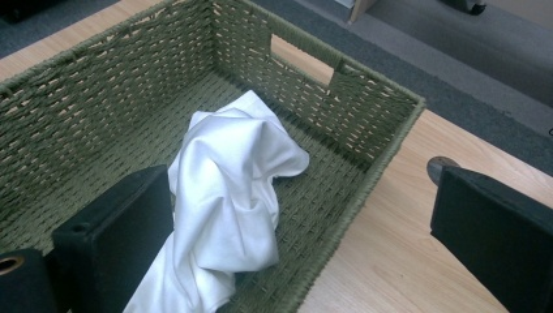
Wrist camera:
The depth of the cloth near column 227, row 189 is 21.1 cm.
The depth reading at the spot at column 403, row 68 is 135.7 cm.
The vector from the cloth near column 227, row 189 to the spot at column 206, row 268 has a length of 6.6 cm.
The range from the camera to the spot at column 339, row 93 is 29.2 cm.
